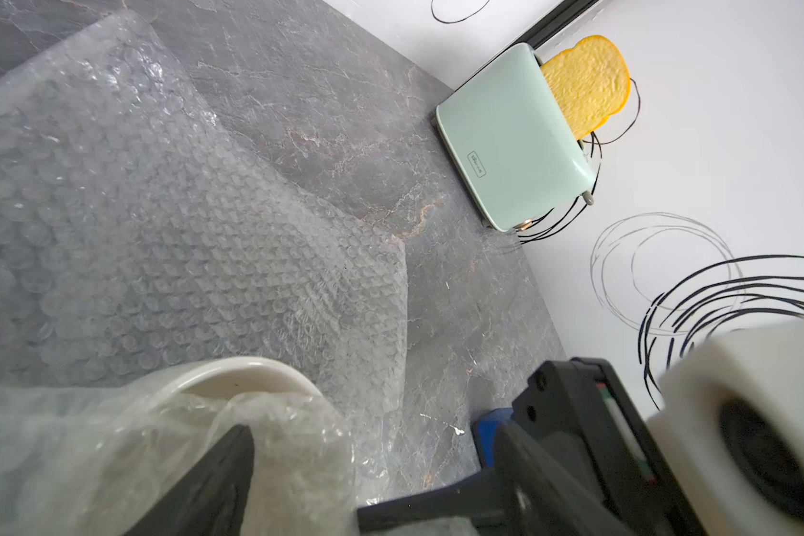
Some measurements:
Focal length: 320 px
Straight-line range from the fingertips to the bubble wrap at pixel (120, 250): 15.9 cm.
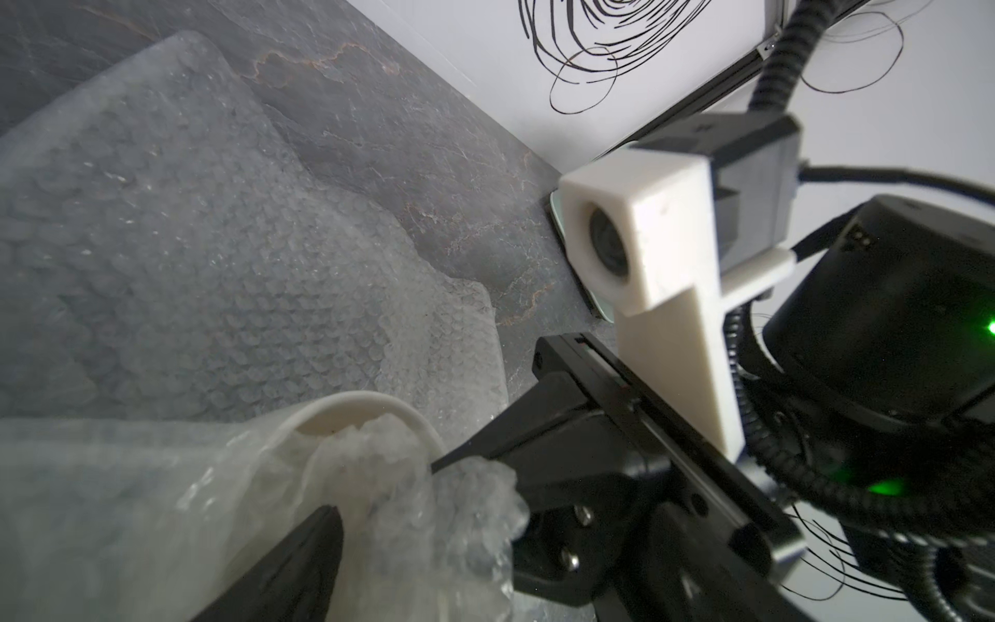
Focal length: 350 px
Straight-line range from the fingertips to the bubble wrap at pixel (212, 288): 17.1 cm.
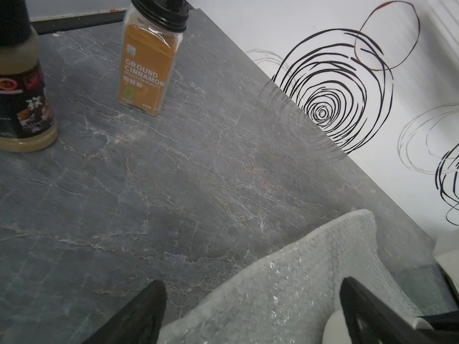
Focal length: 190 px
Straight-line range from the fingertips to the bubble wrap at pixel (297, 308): 15.4 cm.
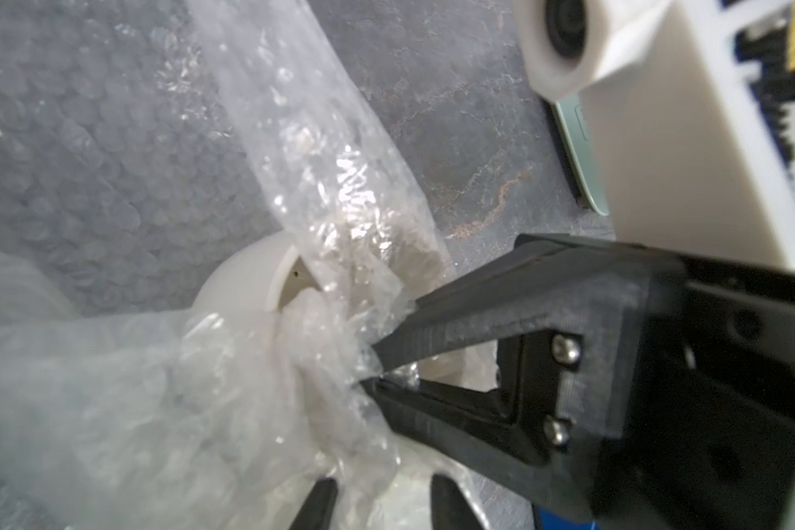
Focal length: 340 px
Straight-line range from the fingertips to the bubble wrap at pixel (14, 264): 14.6 cm.
